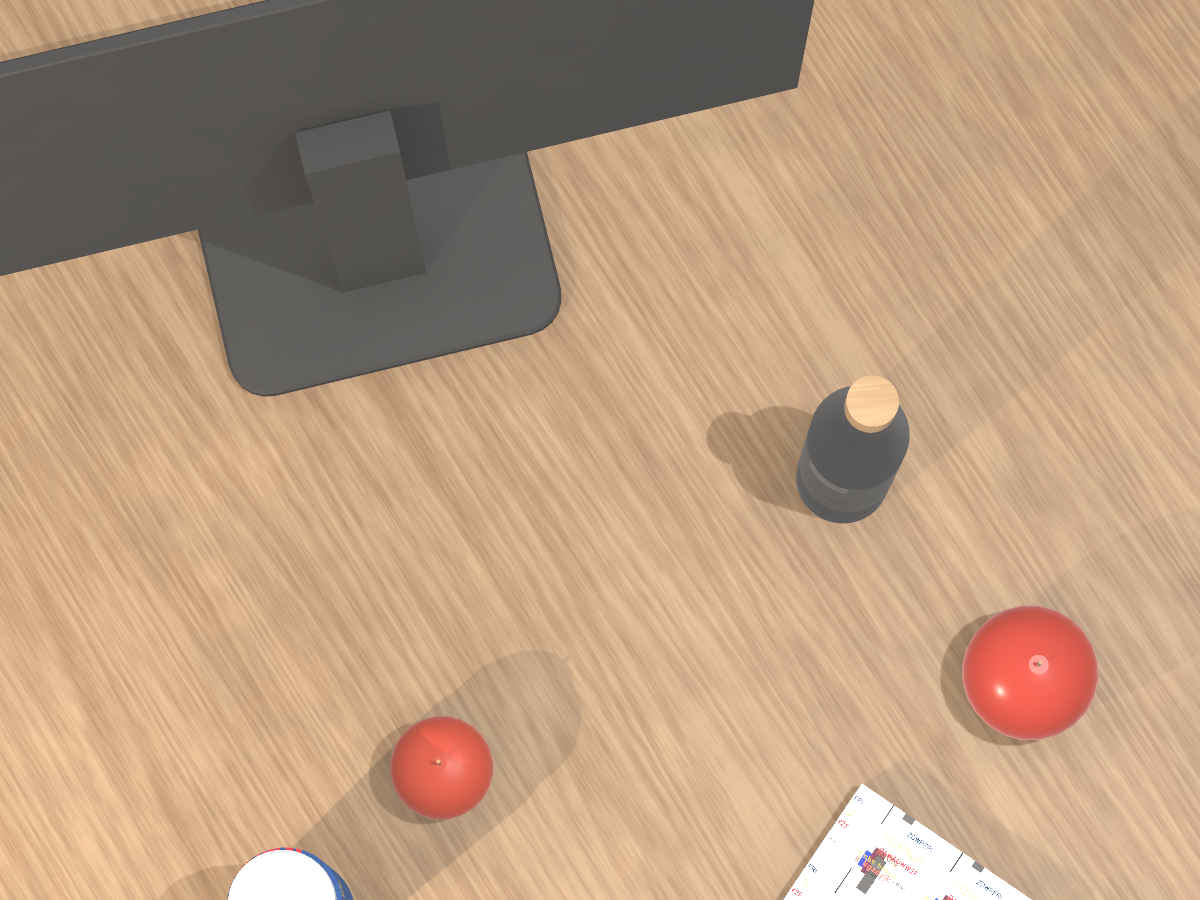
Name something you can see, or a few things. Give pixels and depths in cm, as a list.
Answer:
- bottle (853,451): 186.3 cm

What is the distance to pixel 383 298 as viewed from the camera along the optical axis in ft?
6.716

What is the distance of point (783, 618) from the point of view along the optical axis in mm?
2016

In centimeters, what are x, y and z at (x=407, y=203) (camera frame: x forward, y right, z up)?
(188.8, -11.5, 14.7)

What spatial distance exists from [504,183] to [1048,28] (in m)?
0.375

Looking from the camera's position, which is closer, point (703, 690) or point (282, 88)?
point (282, 88)

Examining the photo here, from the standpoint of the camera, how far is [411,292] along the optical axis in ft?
6.719

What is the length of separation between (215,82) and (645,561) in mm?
494

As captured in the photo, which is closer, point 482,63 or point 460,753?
point 482,63

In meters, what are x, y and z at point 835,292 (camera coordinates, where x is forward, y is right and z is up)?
(2.058, 0.153, 0.102)

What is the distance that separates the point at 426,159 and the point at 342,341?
0.605 feet

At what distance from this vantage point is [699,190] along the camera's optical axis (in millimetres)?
2072

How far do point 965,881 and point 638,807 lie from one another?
0.685 ft

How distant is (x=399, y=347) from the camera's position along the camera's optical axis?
204.1 cm

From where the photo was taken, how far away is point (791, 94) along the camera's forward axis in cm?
208.5

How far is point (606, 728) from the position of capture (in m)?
2.002

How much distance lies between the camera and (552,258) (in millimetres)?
2054
